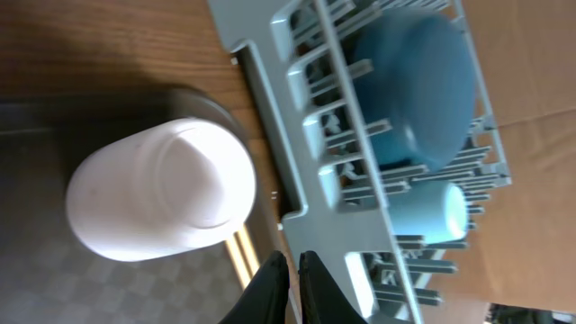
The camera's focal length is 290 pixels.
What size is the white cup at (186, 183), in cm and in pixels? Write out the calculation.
Real span ≈ 10.3 cm
Edge pixels: (71, 225), (250, 161)
Apparent span = sqrt((250 - 71)^2 + (225 - 161)^2) = 190 px
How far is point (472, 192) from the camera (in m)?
0.493
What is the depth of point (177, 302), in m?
0.189
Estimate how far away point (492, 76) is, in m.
0.600
